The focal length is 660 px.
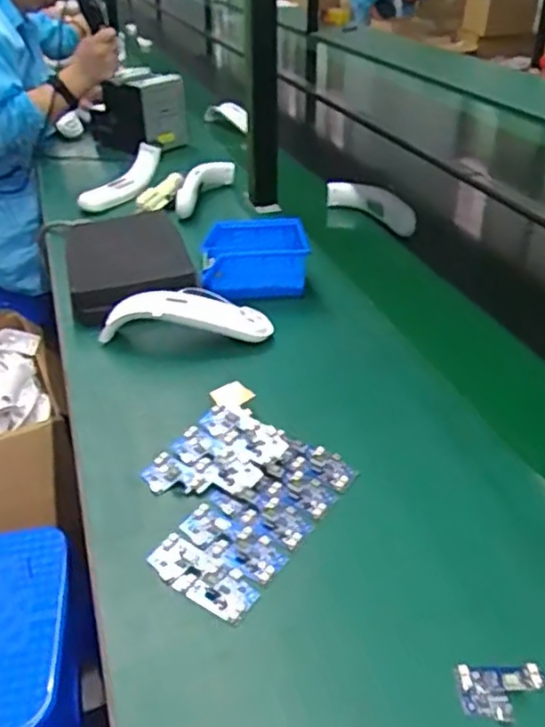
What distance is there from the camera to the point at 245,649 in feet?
1.515

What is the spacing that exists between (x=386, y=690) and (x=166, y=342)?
1.534 feet

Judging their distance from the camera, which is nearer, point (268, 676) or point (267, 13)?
point (268, 676)

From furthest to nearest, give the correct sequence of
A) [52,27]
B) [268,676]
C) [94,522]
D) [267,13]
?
[52,27], [267,13], [94,522], [268,676]

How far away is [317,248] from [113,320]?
50.8 centimetres

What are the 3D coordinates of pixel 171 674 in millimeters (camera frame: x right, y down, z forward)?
(-68, 208, 451)

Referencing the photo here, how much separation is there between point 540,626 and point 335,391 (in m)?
0.277

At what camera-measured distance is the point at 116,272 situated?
1136mm

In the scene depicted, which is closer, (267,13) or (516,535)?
(516,535)

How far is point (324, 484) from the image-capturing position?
58.5 cm

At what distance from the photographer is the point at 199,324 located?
0.787 m

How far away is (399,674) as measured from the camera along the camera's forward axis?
445 millimetres

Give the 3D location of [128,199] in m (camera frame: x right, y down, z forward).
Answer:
(-0.258, -0.293, 1.173)

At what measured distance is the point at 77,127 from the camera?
1.600m

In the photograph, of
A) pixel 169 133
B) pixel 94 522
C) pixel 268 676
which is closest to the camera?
pixel 268 676

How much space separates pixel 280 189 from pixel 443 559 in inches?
31.55

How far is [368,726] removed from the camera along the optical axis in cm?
41.8

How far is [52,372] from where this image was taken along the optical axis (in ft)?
4.566

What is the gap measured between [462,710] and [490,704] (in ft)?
0.060

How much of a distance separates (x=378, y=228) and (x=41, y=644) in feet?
2.523

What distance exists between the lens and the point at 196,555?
521 mm

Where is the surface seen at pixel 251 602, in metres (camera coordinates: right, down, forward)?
(-0.016, 0.175, 0.492)

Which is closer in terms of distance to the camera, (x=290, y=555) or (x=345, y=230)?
(x=290, y=555)
